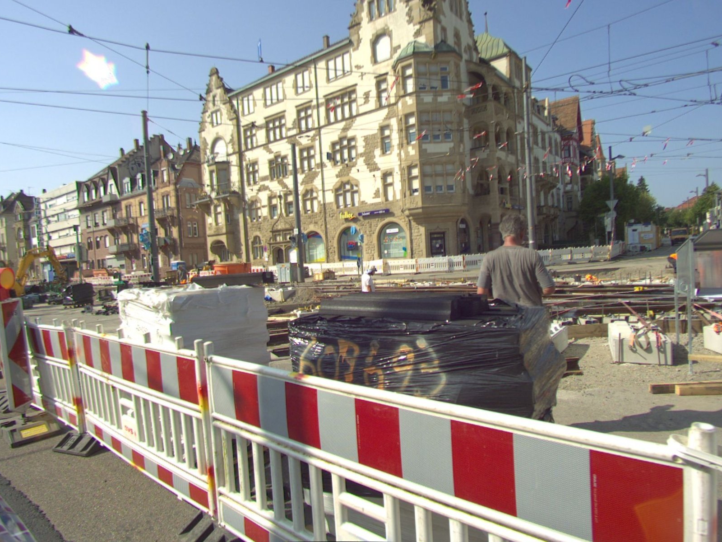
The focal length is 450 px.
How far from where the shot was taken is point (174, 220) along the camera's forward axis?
53.4 meters

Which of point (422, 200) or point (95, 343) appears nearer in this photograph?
point (95, 343)

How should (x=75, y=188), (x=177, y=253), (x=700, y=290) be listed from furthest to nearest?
(x=75, y=188), (x=177, y=253), (x=700, y=290)

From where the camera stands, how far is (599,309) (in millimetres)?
10390

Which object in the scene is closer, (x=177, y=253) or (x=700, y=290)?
(x=700, y=290)

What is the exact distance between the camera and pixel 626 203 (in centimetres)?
5485

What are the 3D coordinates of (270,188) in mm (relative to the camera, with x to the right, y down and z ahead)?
(-8845, -7819, 43379)

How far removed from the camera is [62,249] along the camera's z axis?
76.2 meters

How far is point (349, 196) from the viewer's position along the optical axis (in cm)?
3772

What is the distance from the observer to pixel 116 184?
203 ft

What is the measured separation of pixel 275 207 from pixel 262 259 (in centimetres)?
526

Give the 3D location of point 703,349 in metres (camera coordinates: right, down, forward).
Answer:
(6.06, 1.35, 8.27)

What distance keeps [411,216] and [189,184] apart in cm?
3366

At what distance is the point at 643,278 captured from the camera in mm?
19359

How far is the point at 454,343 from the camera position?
8.99m

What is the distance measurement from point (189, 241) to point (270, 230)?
16254 mm

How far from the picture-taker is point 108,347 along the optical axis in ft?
30.7

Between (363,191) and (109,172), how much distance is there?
4565 cm

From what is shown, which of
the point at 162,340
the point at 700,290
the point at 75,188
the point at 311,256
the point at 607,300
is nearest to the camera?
the point at 700,290

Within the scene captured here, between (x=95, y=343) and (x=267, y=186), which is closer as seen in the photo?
(x=95, y=343)

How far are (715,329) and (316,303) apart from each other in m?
10.1

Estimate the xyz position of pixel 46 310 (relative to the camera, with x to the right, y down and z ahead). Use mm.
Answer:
(-16111, 2003, 22380)

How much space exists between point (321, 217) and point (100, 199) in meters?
44.3
